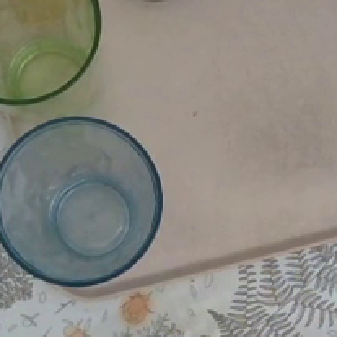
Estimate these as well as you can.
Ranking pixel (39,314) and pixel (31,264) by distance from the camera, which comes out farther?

pixel (39,314)

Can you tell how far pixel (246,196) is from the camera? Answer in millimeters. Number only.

459

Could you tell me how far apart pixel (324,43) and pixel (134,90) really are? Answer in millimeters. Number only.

146

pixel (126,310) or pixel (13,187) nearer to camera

pixel (13,187)

